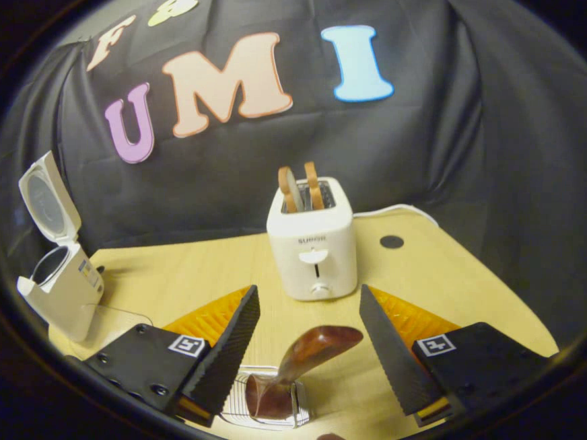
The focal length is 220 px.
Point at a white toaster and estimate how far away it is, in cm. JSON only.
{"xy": [312, 239], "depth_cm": 29.5}
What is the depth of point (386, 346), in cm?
8.2
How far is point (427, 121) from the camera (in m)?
0.571
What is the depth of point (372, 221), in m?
0.600
